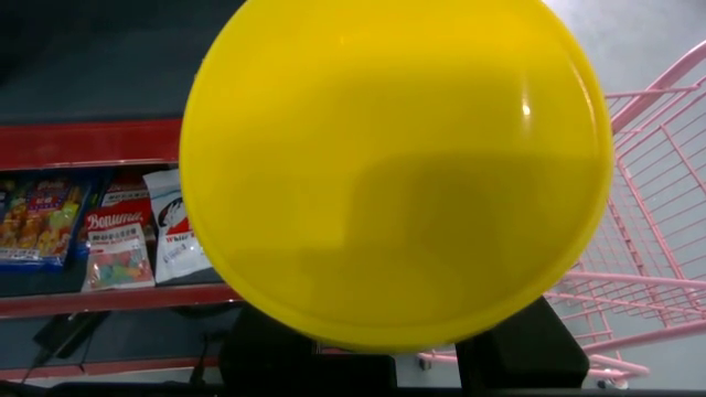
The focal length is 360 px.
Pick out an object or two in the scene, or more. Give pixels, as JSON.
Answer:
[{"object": "yellow-lidded can", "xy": [397, 165]}]

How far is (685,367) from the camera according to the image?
110.4cm

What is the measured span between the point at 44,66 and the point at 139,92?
11.3 cm

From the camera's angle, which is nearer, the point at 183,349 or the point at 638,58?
the point at 183,349

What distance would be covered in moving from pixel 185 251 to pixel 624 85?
2169 mm

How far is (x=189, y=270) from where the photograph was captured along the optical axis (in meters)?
0.676

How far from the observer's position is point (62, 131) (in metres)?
0.303

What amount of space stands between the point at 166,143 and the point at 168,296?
46.5cm

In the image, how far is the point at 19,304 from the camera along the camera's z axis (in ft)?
2.133

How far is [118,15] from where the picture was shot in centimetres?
41.2

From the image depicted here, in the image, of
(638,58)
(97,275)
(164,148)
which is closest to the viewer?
(164,148)

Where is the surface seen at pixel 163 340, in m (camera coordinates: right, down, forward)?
(-0.525, 0.394, 1.002)

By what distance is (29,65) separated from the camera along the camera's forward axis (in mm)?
355

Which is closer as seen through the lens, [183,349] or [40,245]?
[40,245]

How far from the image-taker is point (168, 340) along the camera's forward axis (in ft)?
3.288

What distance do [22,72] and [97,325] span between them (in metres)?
0.911

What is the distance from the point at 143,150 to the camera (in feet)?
1.039

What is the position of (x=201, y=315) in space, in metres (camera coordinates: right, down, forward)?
(-0.430, 0.334, 1.028)
